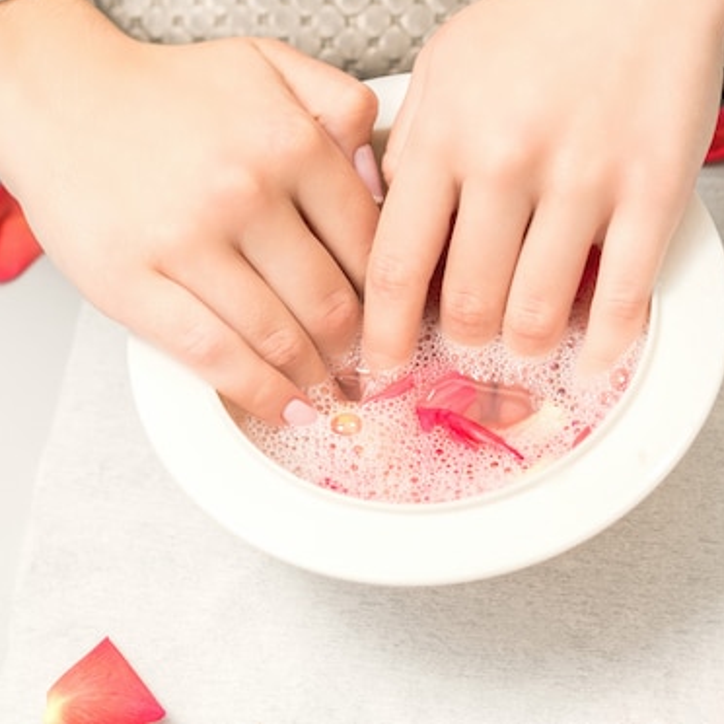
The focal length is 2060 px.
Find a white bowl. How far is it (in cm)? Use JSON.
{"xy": [468, 520], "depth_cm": 63.7}
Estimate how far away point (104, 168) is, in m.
0.696
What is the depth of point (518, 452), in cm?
68.6
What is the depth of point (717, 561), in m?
0.732
